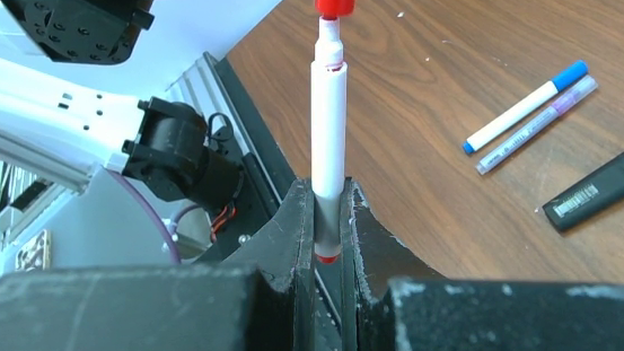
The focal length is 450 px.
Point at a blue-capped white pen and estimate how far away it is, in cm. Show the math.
Position in the image: (576, 72)
Endpoints: (465, 149), (586, 64)
Size in pixels = √((586 − 465)² + (149 − 64)²) = 148 px
Physical size ≈ 12.4 cm
Distance = focal length × physical size / size in pixels = 450 × 12.4 / 148 = 37.7 cm
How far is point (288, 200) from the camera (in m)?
0.120
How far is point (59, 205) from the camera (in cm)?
76.7
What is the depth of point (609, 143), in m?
0.340
